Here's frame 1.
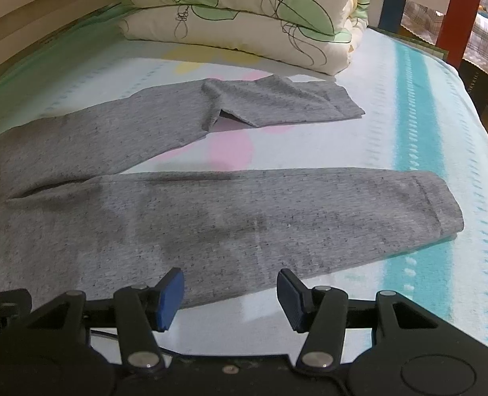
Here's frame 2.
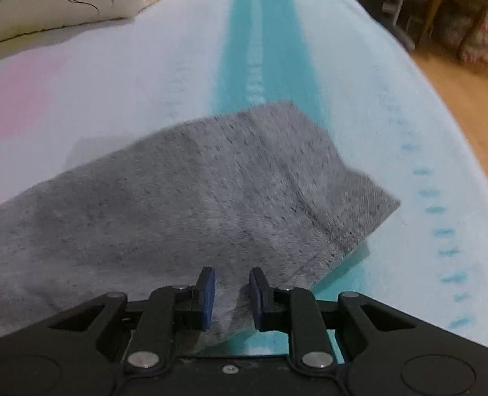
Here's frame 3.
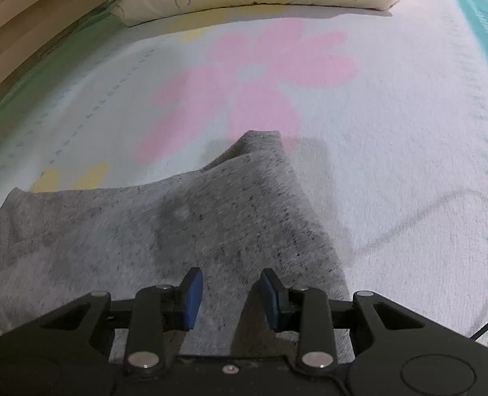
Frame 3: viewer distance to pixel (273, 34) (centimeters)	39.1
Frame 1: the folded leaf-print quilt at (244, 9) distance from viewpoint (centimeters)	60.9
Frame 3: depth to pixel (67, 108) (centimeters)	41.7
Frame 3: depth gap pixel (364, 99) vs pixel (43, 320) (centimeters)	20.2
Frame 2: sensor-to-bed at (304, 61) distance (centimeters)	32.5
